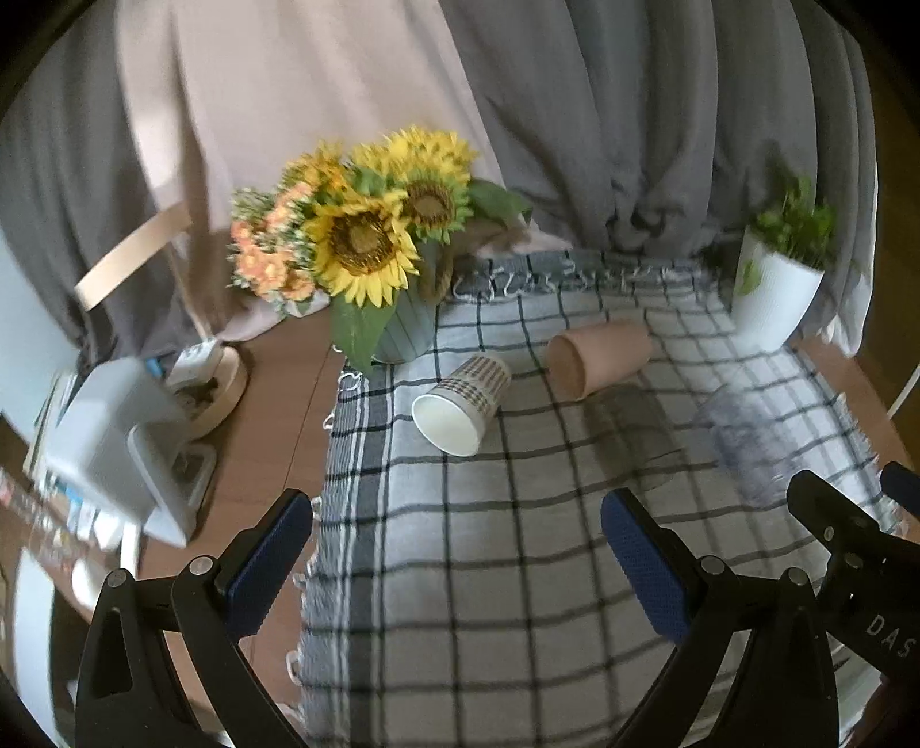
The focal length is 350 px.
What is the true length of the patterned paper cup at (463, 403), not its size in pixels?
a) 56 millimetres
b) 102 millimetres
=> b)
Tell me how wide the patterned paper cup at (463, 403) is.
a) 61 millimetres
b) 195 millimetres
c) 109 millimetres
=> a)
Of the pink cup at (601, 358) and the checked cloth at (489, 576), which has the smaller depth?
a) the checked cloth
b) the pink cup
=> a)
How far back from the lens is the patterned paper cup at (463, 403)?
a) 306 millimetres
b) 169 millimetres
c) 52 millimetres
d) 94 millimetres
=> a)
Estimate the real-world distance between the checked cloth at (489, 576) and the pink cup at (601, 358).
a) 455 millimetres
b) 225 millimetres
c) 320 millimetres
=> b)
